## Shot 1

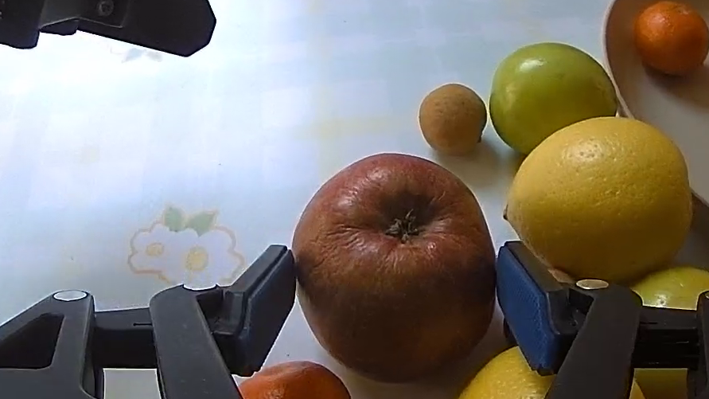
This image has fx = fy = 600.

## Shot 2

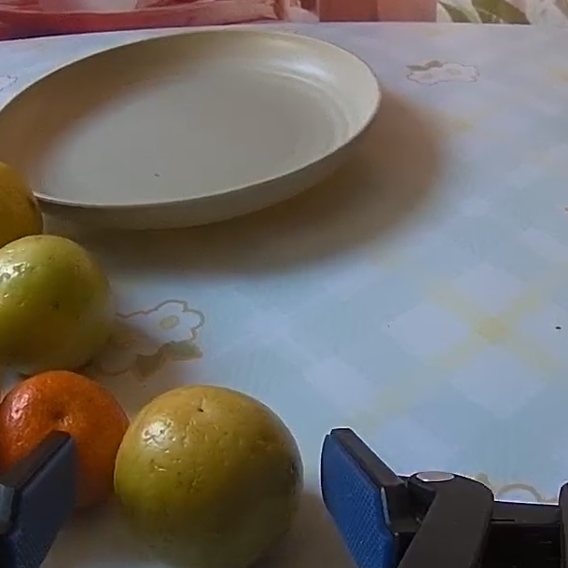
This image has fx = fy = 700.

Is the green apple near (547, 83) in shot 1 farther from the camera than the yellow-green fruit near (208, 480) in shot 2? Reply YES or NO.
YES

